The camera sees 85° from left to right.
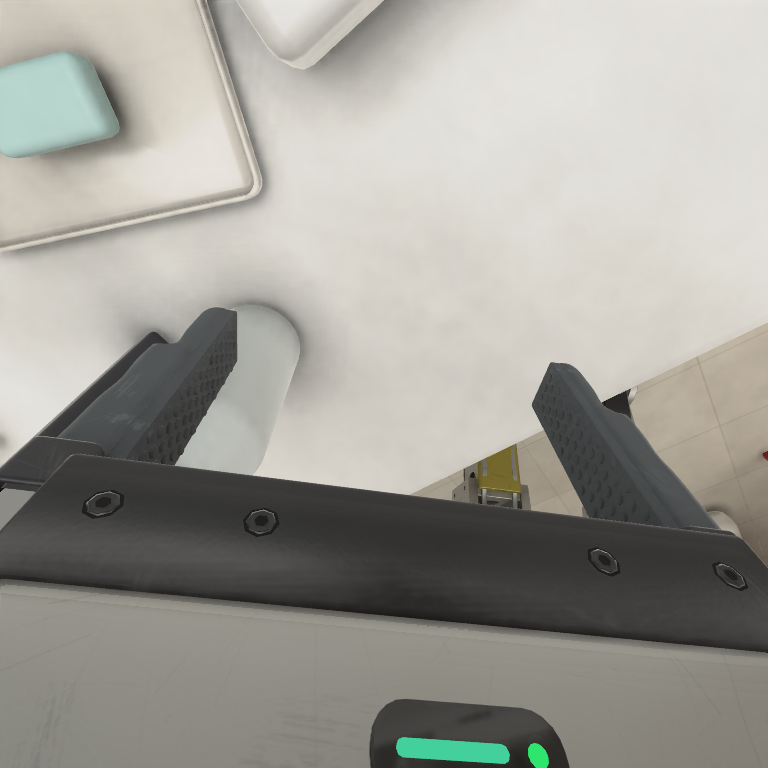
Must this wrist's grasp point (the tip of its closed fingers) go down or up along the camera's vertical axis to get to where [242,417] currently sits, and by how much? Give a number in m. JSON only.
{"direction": "down", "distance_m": 0.024}

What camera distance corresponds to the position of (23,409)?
1.092ft

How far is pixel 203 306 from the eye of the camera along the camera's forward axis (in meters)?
0.287

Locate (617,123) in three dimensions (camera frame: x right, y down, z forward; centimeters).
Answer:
(12.8, -14.3, 23.1)

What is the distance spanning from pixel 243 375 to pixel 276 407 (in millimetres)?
27

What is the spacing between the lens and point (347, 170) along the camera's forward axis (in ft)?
0.798

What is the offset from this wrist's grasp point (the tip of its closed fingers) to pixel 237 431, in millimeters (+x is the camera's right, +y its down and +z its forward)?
(-71, 30, 40)

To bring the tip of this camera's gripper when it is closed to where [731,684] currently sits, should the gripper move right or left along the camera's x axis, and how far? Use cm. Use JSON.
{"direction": "right", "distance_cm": 3.7}

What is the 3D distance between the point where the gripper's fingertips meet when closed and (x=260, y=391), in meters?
0.095

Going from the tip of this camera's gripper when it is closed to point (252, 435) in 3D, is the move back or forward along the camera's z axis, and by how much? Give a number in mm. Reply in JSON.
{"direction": "forward", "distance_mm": 47}

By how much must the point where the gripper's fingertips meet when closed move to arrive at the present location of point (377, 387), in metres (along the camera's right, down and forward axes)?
(-0.009, 0.011, 0.170)

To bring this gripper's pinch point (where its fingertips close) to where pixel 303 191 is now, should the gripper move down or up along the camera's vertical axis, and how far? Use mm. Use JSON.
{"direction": "up", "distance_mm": 106}

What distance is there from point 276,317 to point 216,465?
0.125m

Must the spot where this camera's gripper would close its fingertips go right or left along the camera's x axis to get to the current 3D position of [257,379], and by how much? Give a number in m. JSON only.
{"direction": "left", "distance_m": 0.070}

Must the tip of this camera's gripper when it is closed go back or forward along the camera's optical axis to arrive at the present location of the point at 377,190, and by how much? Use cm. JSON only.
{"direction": "forward", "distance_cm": 9.6}

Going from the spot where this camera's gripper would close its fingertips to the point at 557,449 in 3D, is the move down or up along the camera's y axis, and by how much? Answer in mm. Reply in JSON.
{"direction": "down", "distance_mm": 30}

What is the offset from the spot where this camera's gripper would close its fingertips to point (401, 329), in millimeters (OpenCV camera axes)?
(9, -30, 144)

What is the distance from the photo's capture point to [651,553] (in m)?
0.066

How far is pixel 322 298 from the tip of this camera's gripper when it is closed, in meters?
0.148
